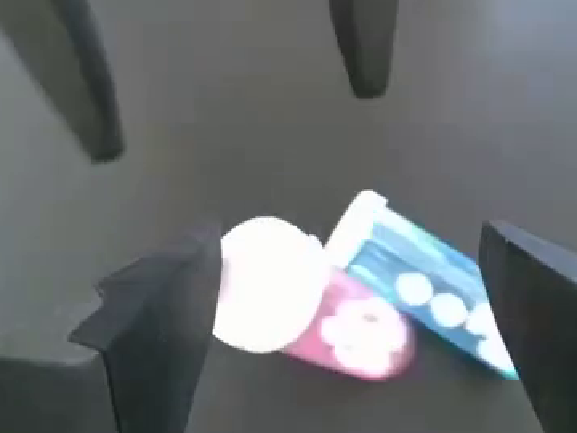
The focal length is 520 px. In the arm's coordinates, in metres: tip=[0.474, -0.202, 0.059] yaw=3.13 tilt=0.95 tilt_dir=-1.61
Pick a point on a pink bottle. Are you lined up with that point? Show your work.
Pink bottle: at (262, 326)
Going straight down, the gripper lands at: (325, 333)
Gap right in the image ≈ -0.017 m
Gap up in the image ≈ -0.015 m
Image right, in the arm's axes = (cos(yaw), sin(yaw)) = (cos(3.13), sin(3.13)) = (-1.000, 0.012)
Image up, in the arm's axes = (-sin(yaw), cos(yaw)) = (-0.012, -1.000)
Move = gap right * image right + gap up * image up = -0.017 * (-1.000, 0.012) + (-0.015) * (-0.012, -1.000) = (0.017, 0.015) m
Target = tip + move = (0.474, -0.202) + (0.017, 0.015) = (0.491, -0.187) m
Length of the move = sqrt(0.017^2 + 0.015^2) = 0.023 m
Lined up (within 0.02 m)? 0.023 >= 0.02, so no
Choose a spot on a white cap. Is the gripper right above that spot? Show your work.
White cap: at (348, 246)
Going straight down, the gripper lands at: (325, 333)
Gap right in the image ≈ 0.006 m
Gap up in the image ≈ 0.019 m
Image right, in the arm's axes = (cos(yaw), sin(yaw)) = (cos(3.13), sin(3.13)) = (-1.000, 0.012)
Image up, in the arm's axes = (-sin(yaw), cos(yaw)) = (-0.012, -1.000)
Move = gap right * image right + gap up * image up = 0.006 * (-1.000, 0.012) + 0.019 * (-0.012, -1.000) = (-0.006, -0.019) m
Target = tip + move = (0.474, -0.202) + (-0.006, -0.019) = (0.468, -0.221) m
Length of the move = sqrt((-0.006)^2 + (-0.019)^2) = 0.01992 m
Lined up (within 0.02 m)? 0.01992 < 0.02, so yes
